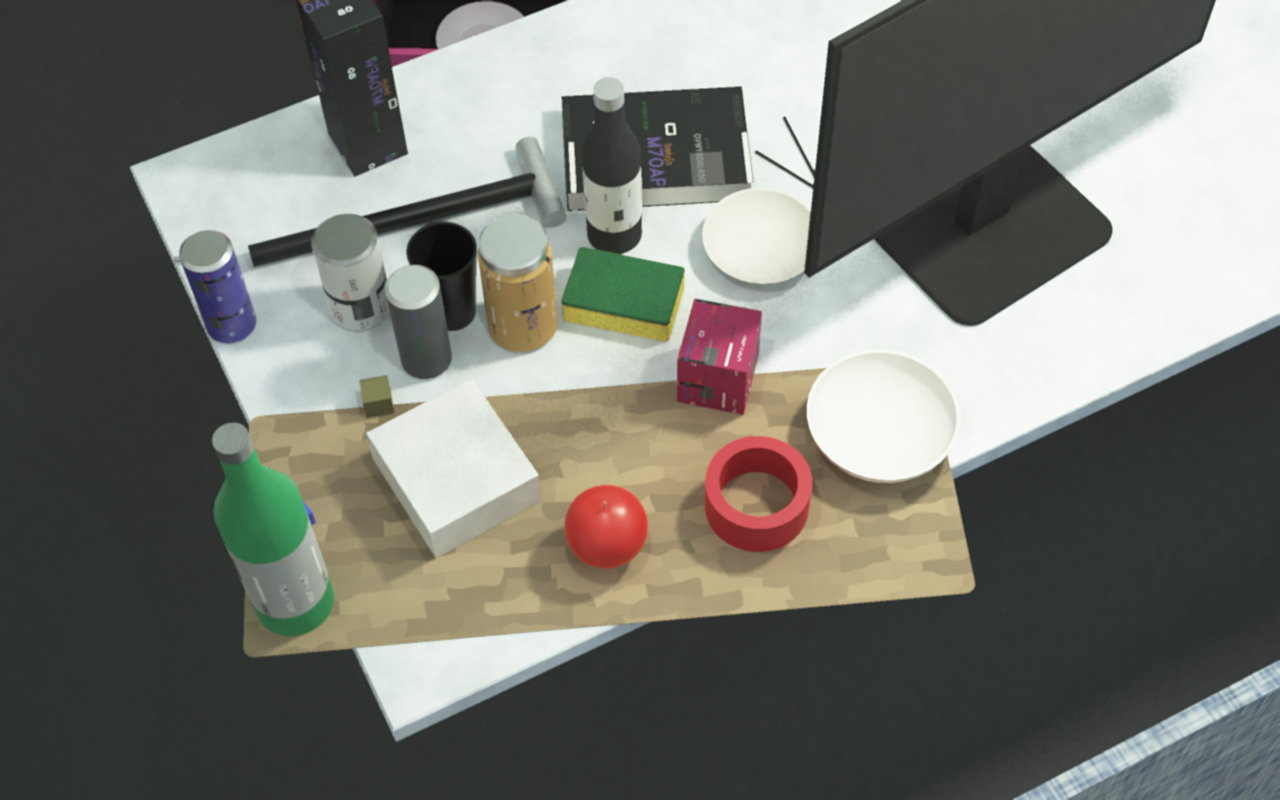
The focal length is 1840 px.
The segment joining point [758, 769] and the monitor near [971, 129] has a length of 0.95 m.
The bottle near [270, 539] appears at a camera distance of 1.58 m.
Measured point to point, point [932, 465] and the can near [218, 286] are 0.73 m apart.
As far as I can tell, the can near [218, 286] is 1.83 m from the camera.
